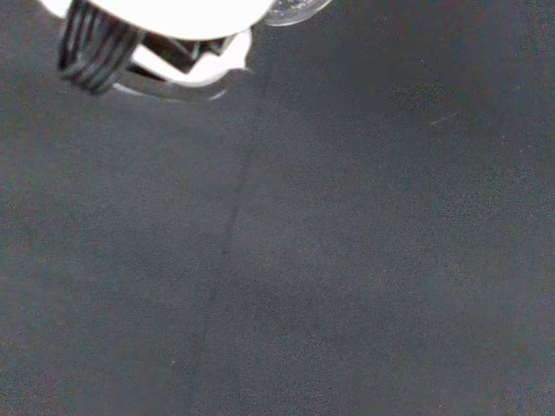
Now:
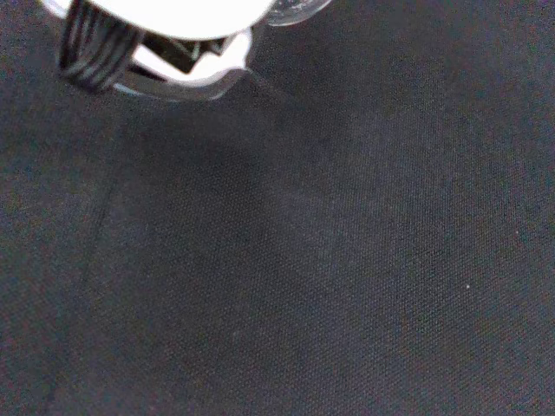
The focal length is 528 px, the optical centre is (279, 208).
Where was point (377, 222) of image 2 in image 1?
[349, 235]
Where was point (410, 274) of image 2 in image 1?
[362, 260]
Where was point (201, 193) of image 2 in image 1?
[270, 216]
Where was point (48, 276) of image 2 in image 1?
[210, 247]
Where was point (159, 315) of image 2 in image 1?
[253, 268]
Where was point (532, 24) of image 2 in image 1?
[436, 139]
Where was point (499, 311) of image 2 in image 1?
[402, 281]
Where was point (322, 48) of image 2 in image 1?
[327, 148]
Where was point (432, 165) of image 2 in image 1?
[376, 210]
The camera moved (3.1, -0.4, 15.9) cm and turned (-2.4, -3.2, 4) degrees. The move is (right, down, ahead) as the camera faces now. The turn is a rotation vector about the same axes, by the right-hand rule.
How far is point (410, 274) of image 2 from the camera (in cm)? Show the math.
Same point in image 1: (362, 260)
Lens distortion: small
Corrected for the turn = (362, 260) rotated by (2.4, 3.2, -4) degrees = (395, 231)
Disparity in y = 231 − 274 = -43 px
Pixels from centre = 231 − 208 = 23 px
Depth = (focal length × move down − pixels from centre × move ahead) / disparity = (528 × (-0.4) − 23 × 15.9) / (-43) = (-211.2 − 365.7) / (-43) = -576.9 / (-43) = 13.4 cm
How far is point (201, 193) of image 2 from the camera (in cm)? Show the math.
Same point in image 1: (270, 216)
Lens distortion: small
Corrected for the turn = (270, 216) rotated by (2.4, 3.2, -4) degrees = (299, 193)
Disparity in x = 299 − 201 = 98 px
Pixels from centre = 299 − 279 = 20 px
Depth = (focal length × move right − pixels from centre × move ahead) / disparity = (528 × 3.1 − 20 × 15.9) / 98 = (1636.8 − 318) / 98 = 1318.8 / 98 = 13.5 cm
